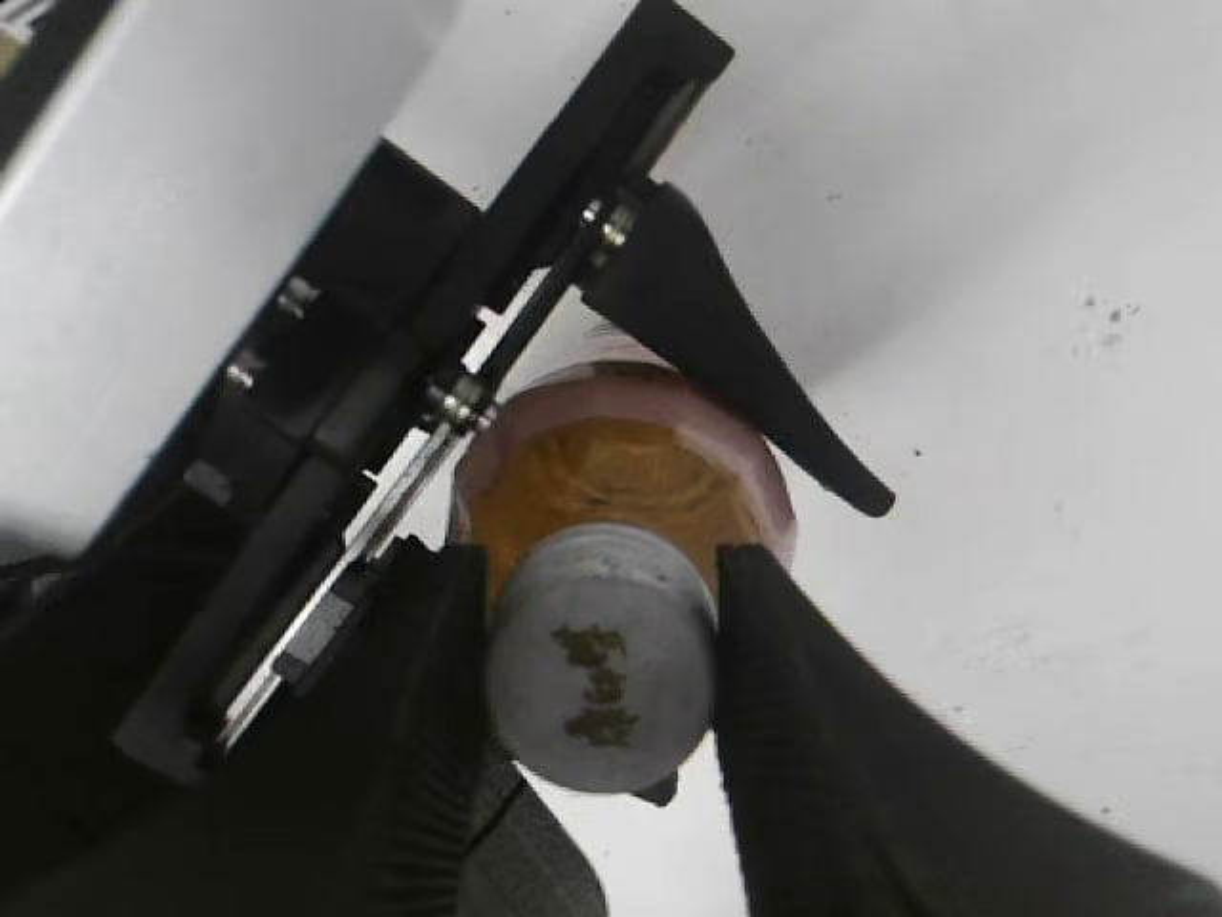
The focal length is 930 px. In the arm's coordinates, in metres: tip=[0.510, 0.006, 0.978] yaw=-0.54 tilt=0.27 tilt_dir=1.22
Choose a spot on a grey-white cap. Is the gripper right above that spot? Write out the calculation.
Grey-white cap: at (602, 656)
Going straight down, the gripper lands at: (606, 620)
Error right in the image ≈ 0.000 m
Error up in the image ≈ 0.001 m
Image right, in the arm's axes = (cos(yaw), sin(yaw)) = (cos(-0.54), sin(-0.54)) = (0.858, -0.514)
Image up, in the arm's axes = (-sin(yaw), cos(yaw)) = (0.514, 0.858)
Move = error right × image right + error up × image up = 0.000 × (0.858, -0.514) + 0.001 × (0.514, 0.858) = (0.001, 0.001) m
Target = tip + move = (0.510, 0.006) + (0.001, 0.001) = (0.511, 0.007) m
Length of the move = √(0.001² + 0.001²) = 0.001 m
Lined up (within 0.02 m)? 0.001 < 0.02, so yes
